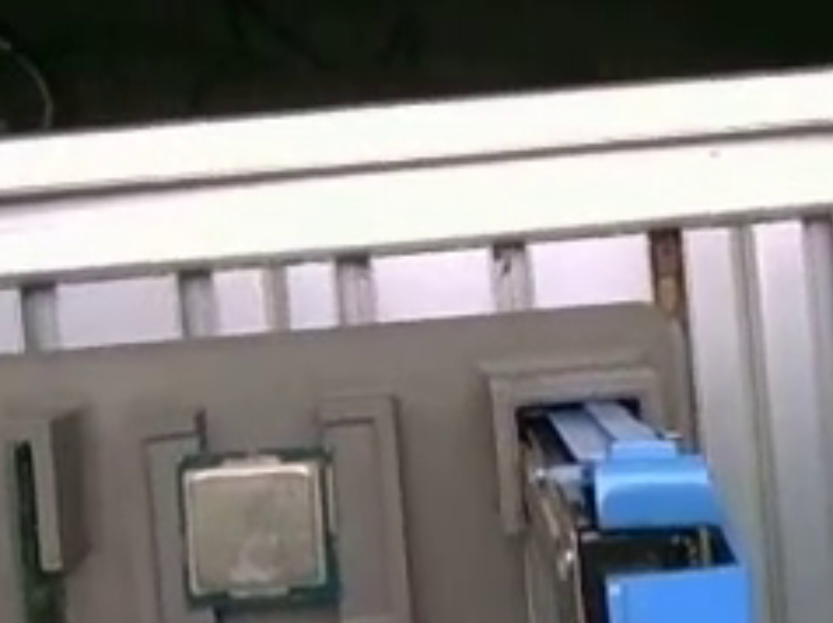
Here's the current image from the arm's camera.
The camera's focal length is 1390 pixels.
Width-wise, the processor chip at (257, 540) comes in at 1.3 inches.
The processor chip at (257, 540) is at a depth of 13.0 inches.
